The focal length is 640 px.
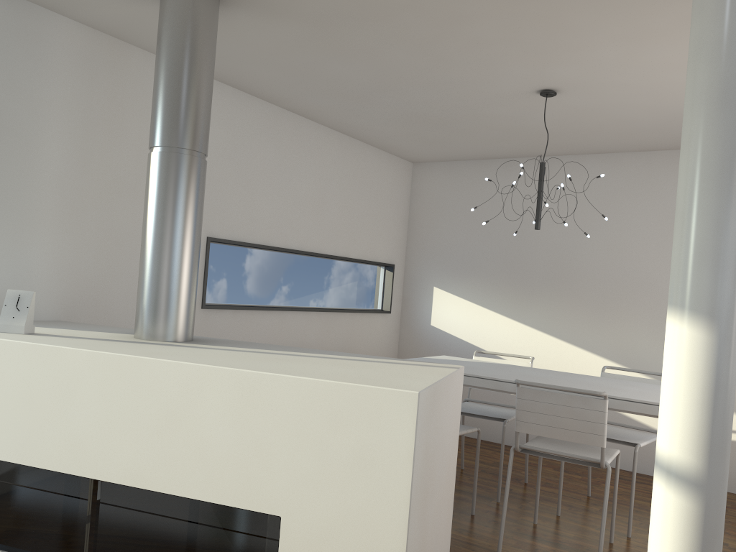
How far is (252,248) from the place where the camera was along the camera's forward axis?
4.00m

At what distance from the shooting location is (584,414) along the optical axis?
2622mm

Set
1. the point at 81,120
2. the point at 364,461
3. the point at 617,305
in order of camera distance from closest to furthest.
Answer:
the point at 364,461 → the point at 81,120 → the point at 617,305

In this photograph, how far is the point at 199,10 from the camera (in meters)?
2.38

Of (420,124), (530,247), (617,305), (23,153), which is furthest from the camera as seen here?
(530,247)

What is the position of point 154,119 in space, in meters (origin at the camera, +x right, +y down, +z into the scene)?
(-0.80, -0.65, 2.39)

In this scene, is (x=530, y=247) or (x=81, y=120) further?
(x=530, y=247)

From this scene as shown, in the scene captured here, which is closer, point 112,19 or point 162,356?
point 162,356

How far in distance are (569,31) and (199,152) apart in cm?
155

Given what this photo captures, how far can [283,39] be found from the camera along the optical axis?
9.49 feet

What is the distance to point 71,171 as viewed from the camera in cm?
291

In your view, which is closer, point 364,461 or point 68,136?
point 364,461

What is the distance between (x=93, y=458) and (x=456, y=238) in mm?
3695

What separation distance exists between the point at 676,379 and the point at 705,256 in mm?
273

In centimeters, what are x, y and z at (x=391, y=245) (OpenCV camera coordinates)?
(19, -39, 522)

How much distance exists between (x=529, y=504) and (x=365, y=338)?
195cm

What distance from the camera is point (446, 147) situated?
475 centimetres

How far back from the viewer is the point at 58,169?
9.36 feet

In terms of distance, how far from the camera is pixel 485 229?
5.02 m

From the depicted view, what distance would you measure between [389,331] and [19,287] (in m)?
3.06

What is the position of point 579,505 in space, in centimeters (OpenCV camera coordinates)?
(117, 118, 352)

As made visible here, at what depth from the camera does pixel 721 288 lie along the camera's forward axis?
136cm

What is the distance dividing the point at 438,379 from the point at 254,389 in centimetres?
55
